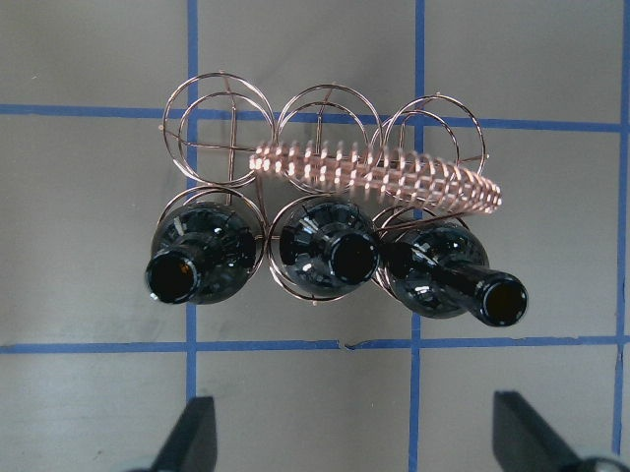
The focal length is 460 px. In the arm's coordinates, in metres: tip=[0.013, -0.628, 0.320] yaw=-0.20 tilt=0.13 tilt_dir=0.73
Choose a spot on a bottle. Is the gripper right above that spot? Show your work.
Bottle: at (202, 261)
Where the gripper would land: (306, 296)
Error right in the image ≈ -0.063 m
Error up in the image ≈ 0.048 m
Image right, in the arm's axes = (cos(yaw), sin(yaw)) = (cos(-0.20), sin(-0.20)) = (0.980, -0.199)
Image up, in the arm's axes = (-sin(yaw), cos(yaw)) = (0.199, 0.980)
Move = error right × image right + error up × image up = -0.063 × (0.980, -0.199) + 0.048 × (0.199, 0.980) = (-0.052, 0.060) m
Goal = tip + move = (0.013, -0.628) + (-0.052, 0.060) = (-0.039, -0.568) m
Length of the move = √((-0.052)² + 0.060²) = 0.079 m
Lined up (within 0.02 m)? 0.079 ≥ 0.02, so no
